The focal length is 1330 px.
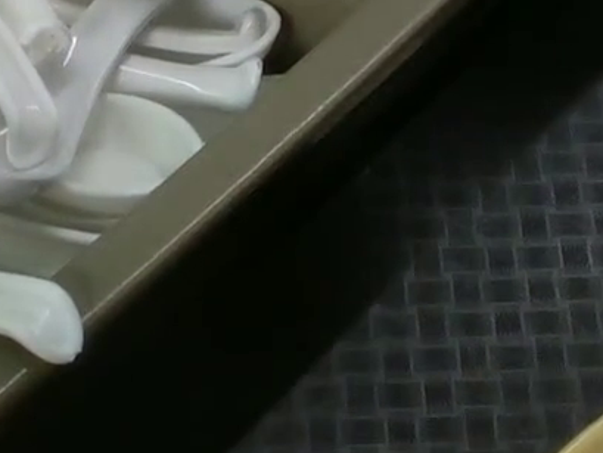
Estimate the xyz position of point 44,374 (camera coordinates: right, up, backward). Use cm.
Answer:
(-5.3, -3.0, -27.3)

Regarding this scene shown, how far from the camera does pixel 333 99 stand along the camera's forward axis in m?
0.307

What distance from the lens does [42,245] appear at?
1.068ft

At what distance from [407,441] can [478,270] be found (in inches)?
2.25

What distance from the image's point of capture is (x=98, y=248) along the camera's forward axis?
0.938 ft

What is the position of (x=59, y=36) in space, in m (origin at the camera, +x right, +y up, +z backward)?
(-0.061, 0.048, -0.344)

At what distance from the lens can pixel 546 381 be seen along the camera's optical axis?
14.37 inches

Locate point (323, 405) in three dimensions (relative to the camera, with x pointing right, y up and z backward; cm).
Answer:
(0.6, -4.9, -36.0)

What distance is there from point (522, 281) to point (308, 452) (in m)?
0.081

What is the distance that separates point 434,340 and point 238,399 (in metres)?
0.057

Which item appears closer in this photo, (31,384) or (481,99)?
(31,384)

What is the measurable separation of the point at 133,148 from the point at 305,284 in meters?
0.068

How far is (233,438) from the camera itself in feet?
1.160

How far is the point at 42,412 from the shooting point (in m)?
0.350

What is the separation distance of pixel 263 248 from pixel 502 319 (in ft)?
0.232

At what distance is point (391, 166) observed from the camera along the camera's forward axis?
0.399 meters

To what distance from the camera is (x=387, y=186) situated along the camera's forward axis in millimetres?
395

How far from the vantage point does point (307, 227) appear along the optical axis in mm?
386

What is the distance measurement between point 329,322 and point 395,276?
24 mm

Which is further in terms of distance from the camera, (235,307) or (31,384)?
(235,307)
